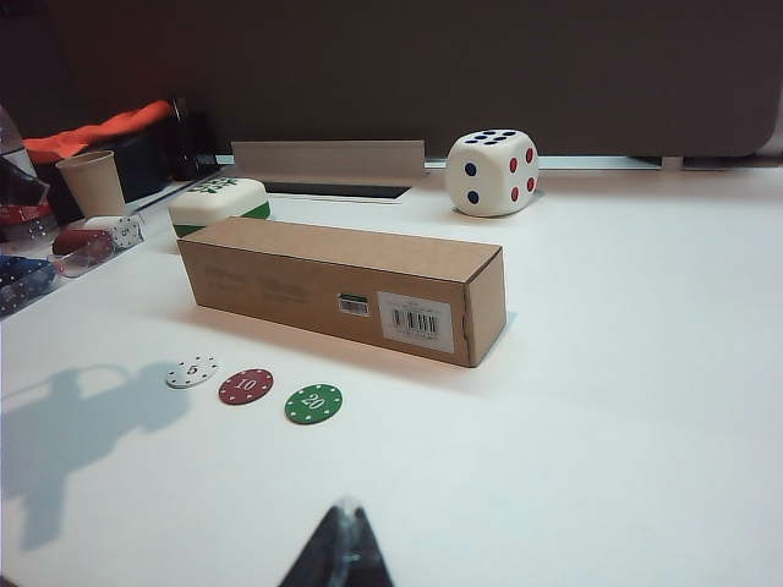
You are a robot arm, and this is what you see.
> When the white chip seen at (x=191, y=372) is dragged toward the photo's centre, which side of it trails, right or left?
left
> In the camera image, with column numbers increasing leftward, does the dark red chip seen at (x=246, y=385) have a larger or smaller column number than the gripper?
larger
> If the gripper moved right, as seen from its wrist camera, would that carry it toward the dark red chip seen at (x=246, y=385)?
no
